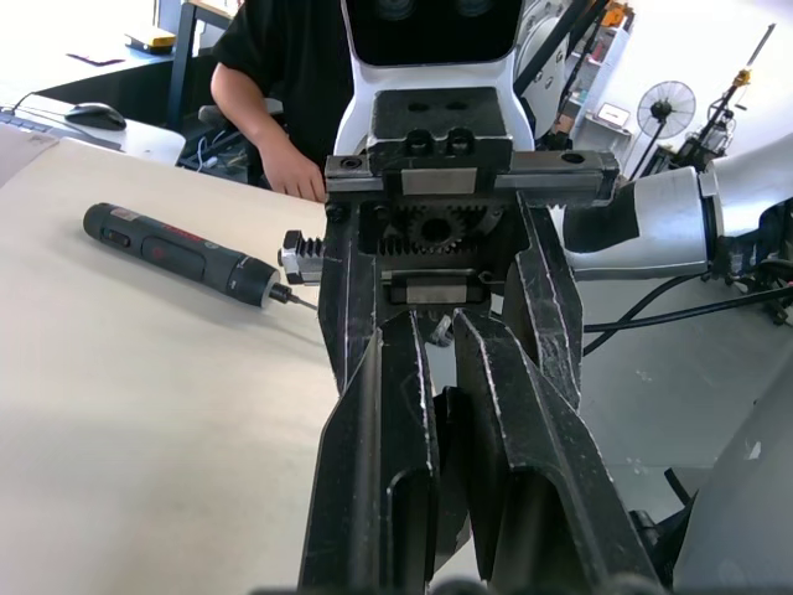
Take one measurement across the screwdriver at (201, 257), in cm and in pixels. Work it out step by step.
Physical span ≈ 3.4 cm
Edge pixels: (193, 279), (208, 241)
Apparent span = √((208 − 193)² + (279 − 241)²) = 41 px
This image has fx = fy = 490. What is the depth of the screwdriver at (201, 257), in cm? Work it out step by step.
Distance = focal length × physical span ÷ apparent span = 490 × 3.4 ÷ 41 = 40.6 cm
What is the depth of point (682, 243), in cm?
27.1
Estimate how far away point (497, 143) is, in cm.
11.5
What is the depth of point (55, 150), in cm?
53.1
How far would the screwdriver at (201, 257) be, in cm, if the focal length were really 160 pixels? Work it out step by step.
Distance = focal length × physical span ÷ apparent span = 160 × 3.4 ÷ 41 = 13.3 cm
